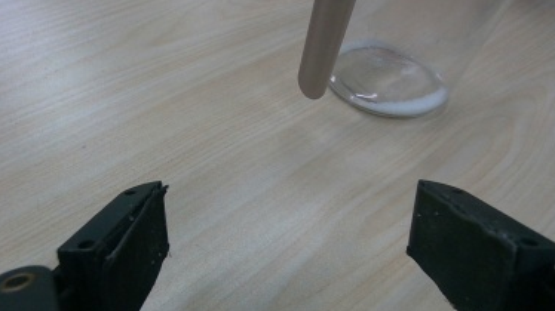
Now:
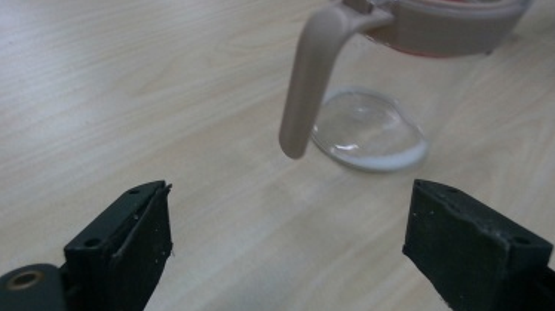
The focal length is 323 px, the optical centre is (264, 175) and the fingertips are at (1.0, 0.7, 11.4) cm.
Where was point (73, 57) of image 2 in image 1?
[85, 9]
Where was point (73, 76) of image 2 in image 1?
[85, 28]
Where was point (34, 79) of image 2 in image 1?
[41, 32]
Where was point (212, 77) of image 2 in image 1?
[227, 29]
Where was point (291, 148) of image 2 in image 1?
[310, 90]
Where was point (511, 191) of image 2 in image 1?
[534, 137]
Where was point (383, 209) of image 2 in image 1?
[403, 152]
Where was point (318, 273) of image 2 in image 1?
[338, 209]
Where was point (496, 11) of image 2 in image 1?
out of view
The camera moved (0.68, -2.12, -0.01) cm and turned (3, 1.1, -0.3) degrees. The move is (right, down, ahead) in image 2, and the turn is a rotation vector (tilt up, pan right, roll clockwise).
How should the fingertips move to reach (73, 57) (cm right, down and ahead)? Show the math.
Same point in image 1: (85, 9)
Lens distortion: small
Corrected for the turn = (85, 9) rotated by (-3, -1.1, 0.3) degrees = (82, 27)
Disparity in y = 27 - 57 = -30 px
Pixels from centre = 27 - 175 = -148 px
Depth = (focal length · move down - pixels from centre · move ahead) / disparity = (323 · (-2.12) - (-148) · (-0.01)) / (-30) = (-684.76 - 1.48) / (-30) = -686.24 / (-30) = 22.9 cm
Right of the camera ≈ -13.7 cm
Down from the camera ≈ -8.5 cm
Offset = (right, down, depth) - fingertips = (-13.7, -8.5, 22.9) - (1.0, 0.7, 11.4) = (-14.7, -9.2, 11.5) cm
Between the fingers? no
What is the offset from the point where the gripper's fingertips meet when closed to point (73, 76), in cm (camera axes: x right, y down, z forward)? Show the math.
Same point in image 1: (85, 28)
Lens distortion: small
Corrected for the turn = (85, 28) rotated by (-3, -1.1, 0.3) degrees = (82, 46)
Disparity in y = 46 - 76 = -30 px
Pixels from centre = 46 - 175 = -129 px
Depth = (focal length · move down - pixels from centre · move ahead) / disparity = (323 · (-2.12) - (-129) · (-0.01)) / (-30) = (-684.76 - 1.29) / (-30) = -686.05 / (-30) = 22.9 cm
Right of the camera ≈ -13.7 cm
Down from the camera ≈ -7.1 cm
Offset = (right, down, depth) - fingertips = (-13.7, -7.1, 22.9) - (1.0, 0.7, 11.4) = (-14.7, -7.8, 11.5) cm
Between the fingers? no
